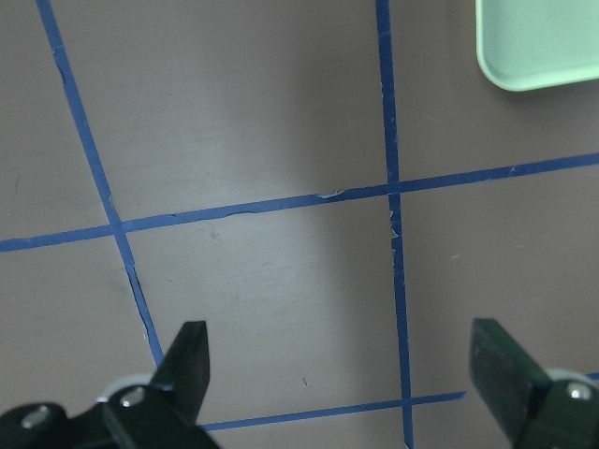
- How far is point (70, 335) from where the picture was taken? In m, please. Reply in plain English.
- The distance from the camera to point (70, 335) is 0.418 metres.
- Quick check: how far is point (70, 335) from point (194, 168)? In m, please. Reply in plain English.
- The estimated distance from point (194, 168) to point (70, 335) is 0.211 metres.
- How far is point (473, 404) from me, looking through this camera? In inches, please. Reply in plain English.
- The camera sees point (473, 404) at a depth of 18.3 inches.
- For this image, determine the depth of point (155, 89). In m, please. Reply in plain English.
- The estimated depth of point (155, 89) from the camera is 0.336 metres.
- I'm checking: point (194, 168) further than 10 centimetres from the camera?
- Yep
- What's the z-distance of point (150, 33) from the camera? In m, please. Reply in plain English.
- In this image, the depth of point (150, 33) is roughly 0.321 metres.
